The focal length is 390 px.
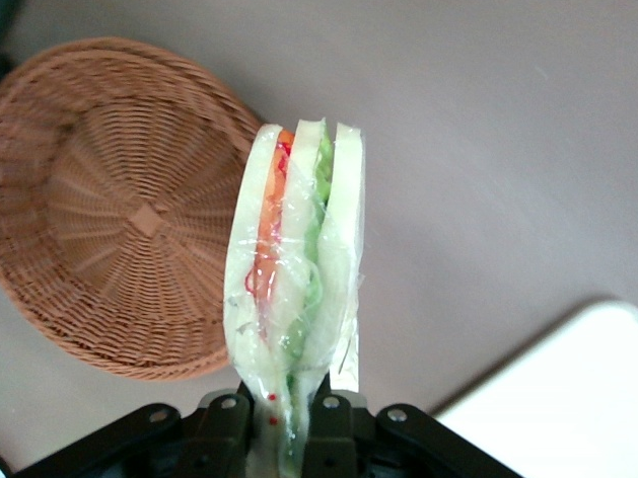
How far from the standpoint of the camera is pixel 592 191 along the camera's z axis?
327 mm

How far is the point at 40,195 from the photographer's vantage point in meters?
0.376

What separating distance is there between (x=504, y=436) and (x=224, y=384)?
0.297 metres

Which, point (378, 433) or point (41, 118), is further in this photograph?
point (41, 118)

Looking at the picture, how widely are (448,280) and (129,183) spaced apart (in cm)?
30.8

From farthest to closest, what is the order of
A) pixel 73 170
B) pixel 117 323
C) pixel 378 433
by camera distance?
pixel 117 323
pixel 73 170
pixel 378 433

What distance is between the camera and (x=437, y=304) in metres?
0.370

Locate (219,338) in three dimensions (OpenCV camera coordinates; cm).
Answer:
(-9.1, 9.2, 36.1)

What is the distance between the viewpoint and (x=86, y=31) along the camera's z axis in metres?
0.347

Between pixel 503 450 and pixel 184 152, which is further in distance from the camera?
pixel 503 450

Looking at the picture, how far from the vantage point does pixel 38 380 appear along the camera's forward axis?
46.0 centimetres

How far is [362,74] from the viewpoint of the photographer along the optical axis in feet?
1.070

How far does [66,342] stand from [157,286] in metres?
0.096

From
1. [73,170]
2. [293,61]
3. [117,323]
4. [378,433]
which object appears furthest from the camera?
[117,323]

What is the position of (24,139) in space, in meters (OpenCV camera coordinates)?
(-0.257, -0.087, 0.344)

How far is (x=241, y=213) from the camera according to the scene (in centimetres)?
13.8

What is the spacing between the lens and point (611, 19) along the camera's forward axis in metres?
0.295

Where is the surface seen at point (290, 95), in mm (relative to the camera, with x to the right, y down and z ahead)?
(-24, -123, 338)

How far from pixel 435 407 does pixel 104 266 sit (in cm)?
36.3

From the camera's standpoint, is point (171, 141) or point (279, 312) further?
point (171, 141)

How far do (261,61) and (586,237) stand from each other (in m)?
0.317

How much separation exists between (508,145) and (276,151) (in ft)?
0.810

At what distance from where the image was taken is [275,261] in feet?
0.419
